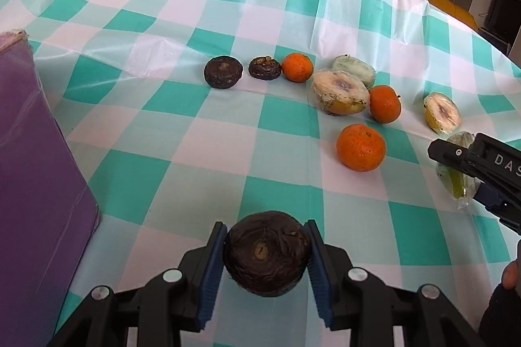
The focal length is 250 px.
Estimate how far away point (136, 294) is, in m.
0.07
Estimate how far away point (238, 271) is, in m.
0.10
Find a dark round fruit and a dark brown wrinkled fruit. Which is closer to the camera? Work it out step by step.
Dark round fruit: pixel (223, 70), depth: about 24.1 cm
Dark brown wrinkled fruit: pixel (266, 252), depth: about 10.0 cm
Depths: 10.0 < 24.1
Closer to the camera: dark brown wrinkled fruit
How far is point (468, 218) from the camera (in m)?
0.18
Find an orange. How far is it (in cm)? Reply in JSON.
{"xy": [360, 145], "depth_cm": 18.0}
